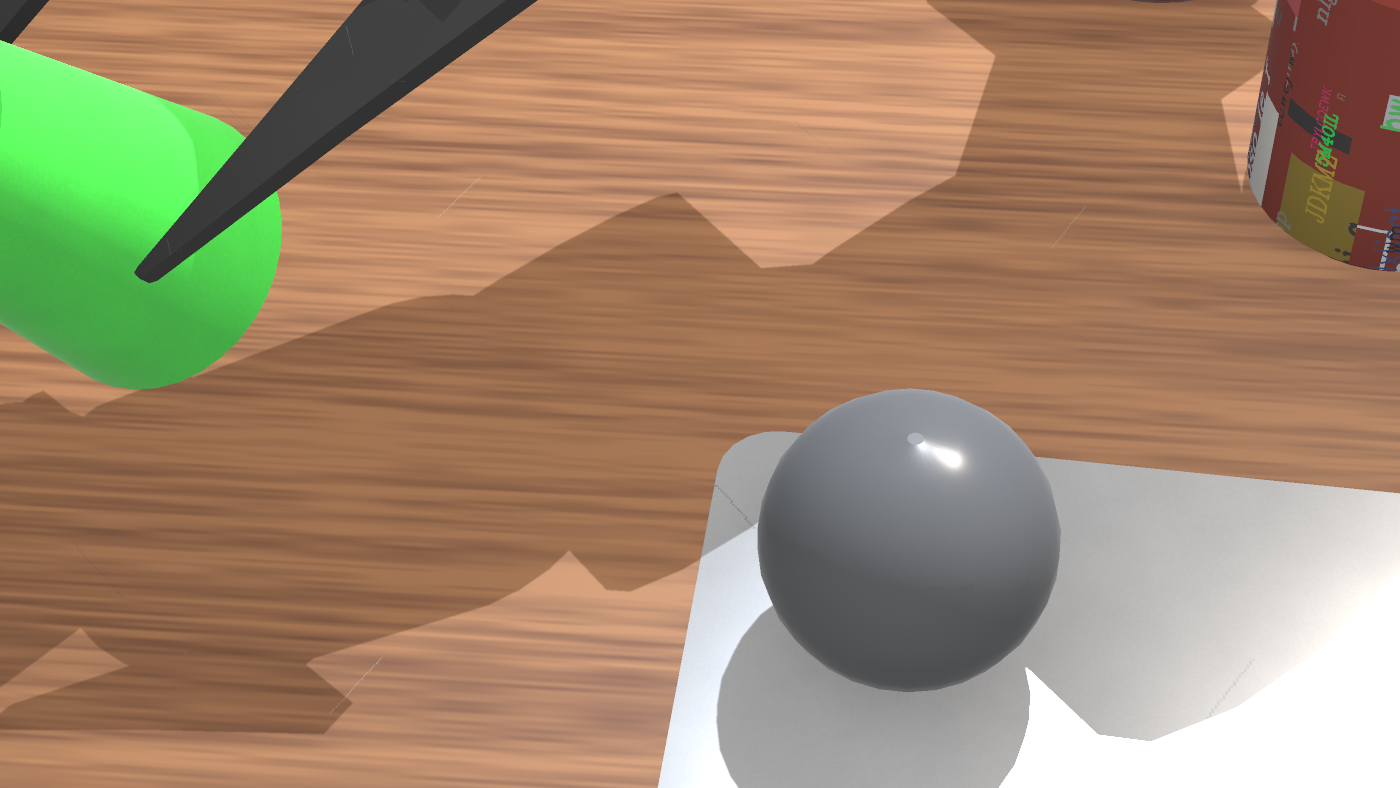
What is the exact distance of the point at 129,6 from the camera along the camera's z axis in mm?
777

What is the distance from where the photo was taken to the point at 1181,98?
2.442 feet

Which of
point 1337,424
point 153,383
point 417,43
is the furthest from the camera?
point 1337,424

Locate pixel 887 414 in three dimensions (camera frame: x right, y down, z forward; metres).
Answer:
(0.040, 0.004, 0.576)

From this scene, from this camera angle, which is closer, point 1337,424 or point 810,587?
point 810,587

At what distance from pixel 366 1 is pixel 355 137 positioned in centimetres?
17.5

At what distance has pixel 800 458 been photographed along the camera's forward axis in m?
0.58

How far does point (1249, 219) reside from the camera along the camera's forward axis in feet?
2.33

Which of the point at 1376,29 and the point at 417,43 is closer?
the point at 417,43

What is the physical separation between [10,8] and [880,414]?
0.21 meters

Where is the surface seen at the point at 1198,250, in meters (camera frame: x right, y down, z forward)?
(0.130, -0.038, 0.703)

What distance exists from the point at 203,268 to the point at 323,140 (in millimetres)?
53

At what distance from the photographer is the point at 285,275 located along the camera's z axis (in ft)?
2.30

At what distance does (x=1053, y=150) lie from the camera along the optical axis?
0.73 m

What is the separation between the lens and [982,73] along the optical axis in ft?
2.47

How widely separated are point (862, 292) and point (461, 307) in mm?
103

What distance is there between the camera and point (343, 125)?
1.845 feet
